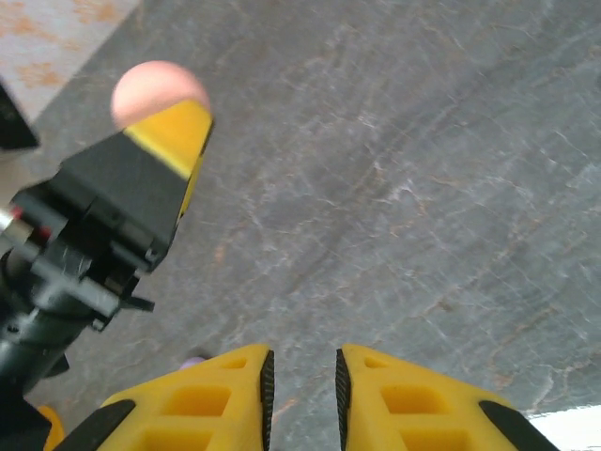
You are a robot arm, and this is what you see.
Tell me how far it is between the surface at column 107, row 62 and the surface at column 404, row 209. Answer in a sentence.
Answer:
My estimate is 17.7 in.
Tell me which of the surface at column 263, row 95 and the surface at column 404, row 209 is more distant from the lens. Answer in a sentence.
Answer:
That's the surface at column 263, row 95.
Depth check: is the surface at column 107, row 62 in front of the surface at column 384, row 408 from the camera's point of view? Yes or no?
Answer:
no
